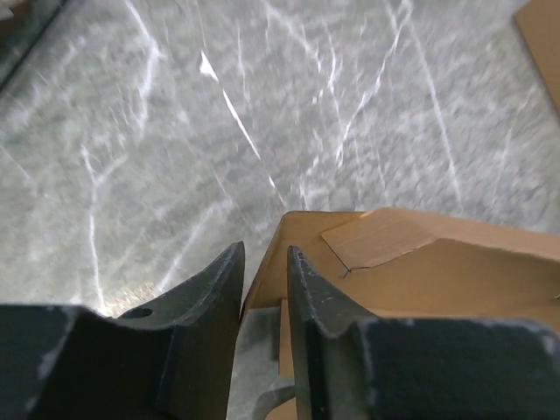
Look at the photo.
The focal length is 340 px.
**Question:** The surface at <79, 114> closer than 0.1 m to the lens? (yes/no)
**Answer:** no

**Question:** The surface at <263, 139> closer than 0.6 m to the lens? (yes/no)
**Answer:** yes

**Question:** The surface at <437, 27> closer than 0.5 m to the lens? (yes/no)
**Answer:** yes

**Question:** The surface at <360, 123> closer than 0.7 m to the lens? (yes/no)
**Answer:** yes

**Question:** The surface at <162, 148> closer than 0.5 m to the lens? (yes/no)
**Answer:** yes

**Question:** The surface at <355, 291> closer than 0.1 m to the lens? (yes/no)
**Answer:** no

